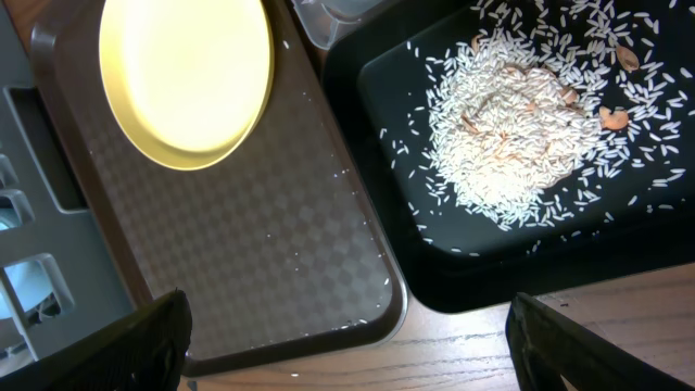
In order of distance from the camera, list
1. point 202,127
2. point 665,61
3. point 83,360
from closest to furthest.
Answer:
point 83,360 → point 665,61 → point 202,127

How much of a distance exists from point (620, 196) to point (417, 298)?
136mm

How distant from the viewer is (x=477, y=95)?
22.7cm

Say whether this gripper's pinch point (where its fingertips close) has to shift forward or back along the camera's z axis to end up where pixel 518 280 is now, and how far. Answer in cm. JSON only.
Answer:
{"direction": "forward", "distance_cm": 13.2}

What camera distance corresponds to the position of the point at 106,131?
364 millimetres

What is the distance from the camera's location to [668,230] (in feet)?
0.657

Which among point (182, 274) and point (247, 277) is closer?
point (247, 277)

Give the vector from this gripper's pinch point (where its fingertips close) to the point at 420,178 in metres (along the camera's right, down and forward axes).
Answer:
(0.055, -0.046, 0.159)

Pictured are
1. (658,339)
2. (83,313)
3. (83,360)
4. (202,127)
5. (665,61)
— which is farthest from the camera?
(83,313)

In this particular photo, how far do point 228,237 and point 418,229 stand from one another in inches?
6.98

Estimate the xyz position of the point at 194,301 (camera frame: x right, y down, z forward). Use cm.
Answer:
(-15.3, 11.0, 36.0)

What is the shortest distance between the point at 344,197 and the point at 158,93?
205mm

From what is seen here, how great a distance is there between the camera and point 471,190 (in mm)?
240

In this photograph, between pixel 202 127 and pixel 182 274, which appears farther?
pixel 182 274

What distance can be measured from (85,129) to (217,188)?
183mm

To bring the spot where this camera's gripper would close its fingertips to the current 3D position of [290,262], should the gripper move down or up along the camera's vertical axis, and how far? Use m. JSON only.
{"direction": "down", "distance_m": 0.025}

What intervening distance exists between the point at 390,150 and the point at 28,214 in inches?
14.35

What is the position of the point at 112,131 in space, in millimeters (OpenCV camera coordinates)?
(-240, -64, 362)

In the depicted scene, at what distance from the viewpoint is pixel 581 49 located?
0.665 ft

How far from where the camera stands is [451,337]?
0.268 m

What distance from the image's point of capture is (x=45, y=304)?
335mm

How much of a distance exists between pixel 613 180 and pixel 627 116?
0.038m

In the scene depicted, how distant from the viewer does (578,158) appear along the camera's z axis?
21.2cm

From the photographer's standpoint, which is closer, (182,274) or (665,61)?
(665,61)

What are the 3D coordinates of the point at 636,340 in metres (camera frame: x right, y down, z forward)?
(0.186, 0.093, 0.222)

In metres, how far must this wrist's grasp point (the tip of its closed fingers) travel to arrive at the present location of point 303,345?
0.249

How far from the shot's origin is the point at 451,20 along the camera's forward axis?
0.226 m
